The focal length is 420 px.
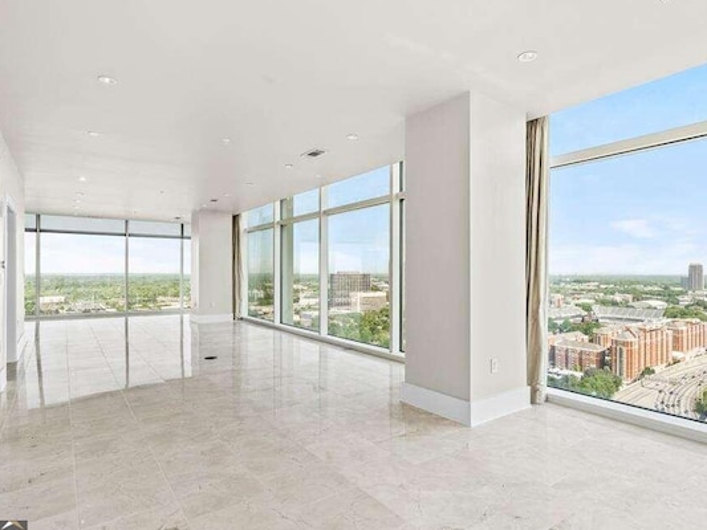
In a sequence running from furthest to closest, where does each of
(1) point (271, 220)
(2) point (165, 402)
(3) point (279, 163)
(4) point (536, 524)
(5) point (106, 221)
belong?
(5) point (106, 221) > (1) point (271, 220) > (3) point (279, 163) > (2) point (165, 402) > (4) point (536, 524)

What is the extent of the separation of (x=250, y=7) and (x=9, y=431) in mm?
3920

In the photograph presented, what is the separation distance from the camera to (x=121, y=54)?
10.5ft

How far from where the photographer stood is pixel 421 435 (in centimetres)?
352

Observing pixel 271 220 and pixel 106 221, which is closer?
pixel 271 220

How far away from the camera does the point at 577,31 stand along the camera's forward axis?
110 inches

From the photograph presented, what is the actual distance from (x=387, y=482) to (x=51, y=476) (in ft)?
7.36

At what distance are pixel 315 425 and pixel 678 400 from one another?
3.19 metres

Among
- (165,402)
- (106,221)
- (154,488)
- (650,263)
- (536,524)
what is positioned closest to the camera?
(536,524)

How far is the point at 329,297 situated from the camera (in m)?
8.23

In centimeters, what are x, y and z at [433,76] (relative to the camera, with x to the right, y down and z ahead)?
(66, -155, 346)

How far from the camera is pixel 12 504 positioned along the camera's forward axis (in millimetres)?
2546

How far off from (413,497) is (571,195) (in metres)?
3.42

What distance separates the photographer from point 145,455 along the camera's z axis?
10.5 ft

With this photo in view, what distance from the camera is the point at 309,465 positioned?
9.84 feet

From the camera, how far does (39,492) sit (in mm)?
2687

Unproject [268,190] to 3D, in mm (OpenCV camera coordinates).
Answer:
(-1662, -1479, 8425)

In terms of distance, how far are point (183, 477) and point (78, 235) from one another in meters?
12.1

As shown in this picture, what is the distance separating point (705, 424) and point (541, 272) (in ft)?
5.93

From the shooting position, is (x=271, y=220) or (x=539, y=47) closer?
(x=539, y=47)

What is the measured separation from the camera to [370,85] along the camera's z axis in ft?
11.9

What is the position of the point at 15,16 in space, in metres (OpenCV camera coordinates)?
(-2.11, -1.56, 2.73)
